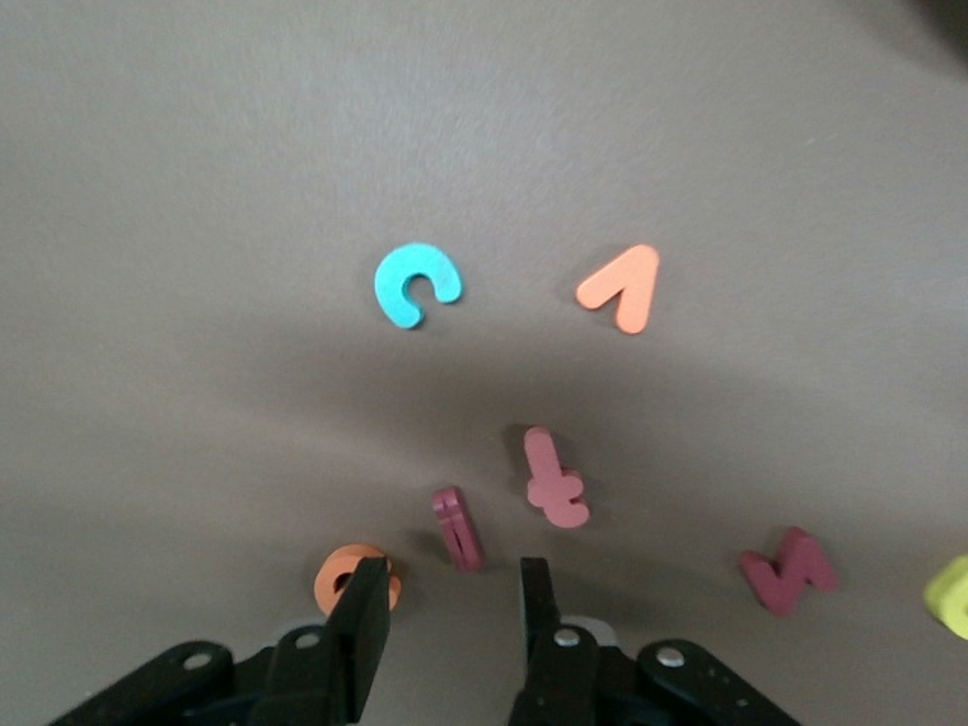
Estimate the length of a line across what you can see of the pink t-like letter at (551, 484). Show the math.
Actual size ~ 3.2 cm
Edges: (523, 445), (580, 525)
Size in pixels = sqrt((580 - 523)**2 + (525 - 445)**2) = 98 px
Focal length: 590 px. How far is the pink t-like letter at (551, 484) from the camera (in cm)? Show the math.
Depth = focal length * actual size / size in pixels = 590 * 3.2 / 98 = 19.3 cm
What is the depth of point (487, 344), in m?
0.181
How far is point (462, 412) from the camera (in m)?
0.185
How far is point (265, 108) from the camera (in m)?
0.167
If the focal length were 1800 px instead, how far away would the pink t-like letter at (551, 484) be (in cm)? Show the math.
Depth = focal length * actual size / size in pixels = 1800 * 3.2 / 98 = 58.8 cm
